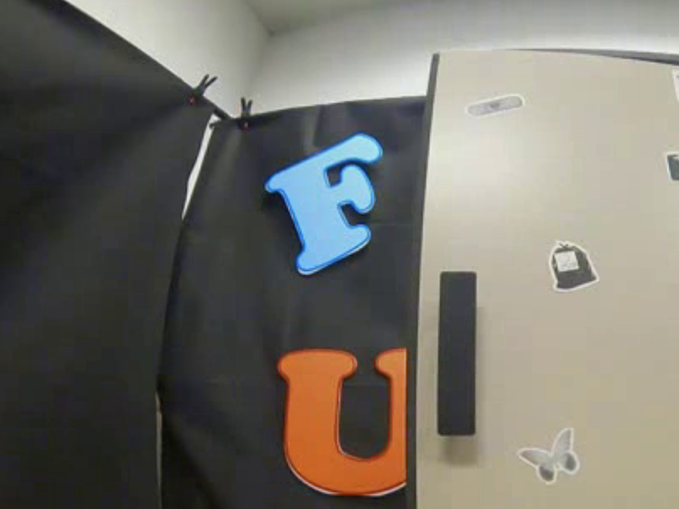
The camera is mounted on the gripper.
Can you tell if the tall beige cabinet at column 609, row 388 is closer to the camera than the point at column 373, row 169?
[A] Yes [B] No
A
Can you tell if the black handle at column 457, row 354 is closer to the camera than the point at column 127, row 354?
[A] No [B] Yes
B
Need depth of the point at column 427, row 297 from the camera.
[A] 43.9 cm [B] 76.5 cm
A
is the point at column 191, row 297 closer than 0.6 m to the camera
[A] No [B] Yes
A
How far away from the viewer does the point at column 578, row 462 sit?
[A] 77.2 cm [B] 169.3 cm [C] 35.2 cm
C
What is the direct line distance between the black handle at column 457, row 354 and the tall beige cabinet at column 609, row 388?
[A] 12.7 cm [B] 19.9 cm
A
